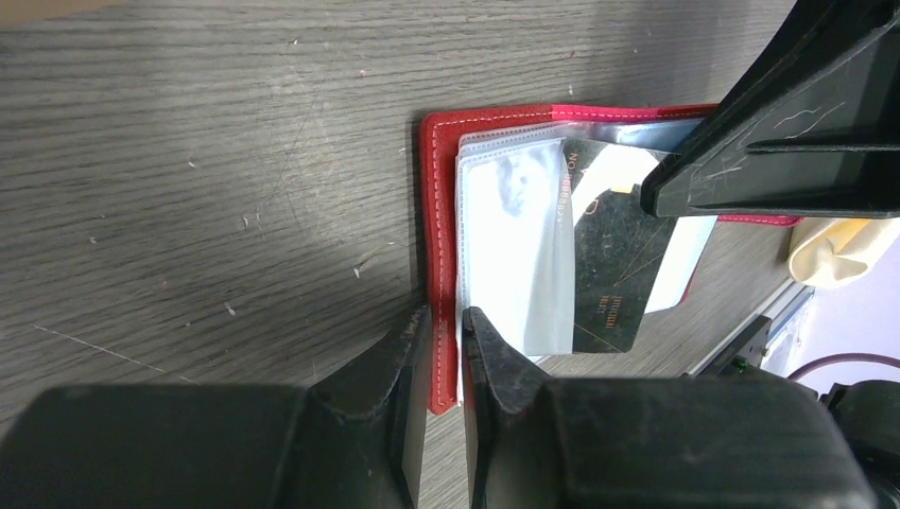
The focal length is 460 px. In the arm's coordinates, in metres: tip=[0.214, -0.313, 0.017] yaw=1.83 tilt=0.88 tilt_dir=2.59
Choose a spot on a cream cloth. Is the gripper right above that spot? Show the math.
Cream cloth: pixel (838, 246)
Going straight down, the gripper lands at: (440, 311)
Gap right in the picture ≈ 0.418 m
Gap up in the picture ≈ -0.049 m, after correcting for the viewing angle (in raw pixels, the point is above the landing spot)
Picture right, in the arm's axes = (cos(yaw), sin(yaw)) = (cos(1.83), sin(1.83)) = (-0.256, 0.967)
Picture up, in the arm's axes = (-sin(yaw), cos(yaw)) = (-0.967, -0.256)
Move = gap right * picture right + gap up * picture up = 0.418 * (-0.256, 0.967) + (-0.049) * (-0.967, -0.256) = (-0.060, 0.417) m
Target = tip + move = (0.214, -0.313) + (-0.060, 0.417) = (0.154, 0.104) m
Distance to move = sqrt((-0.060)^2 + 0.417^2) = 0.421 m
Lined up (within 0.02 m)? 0.421 >= 0.02, so no
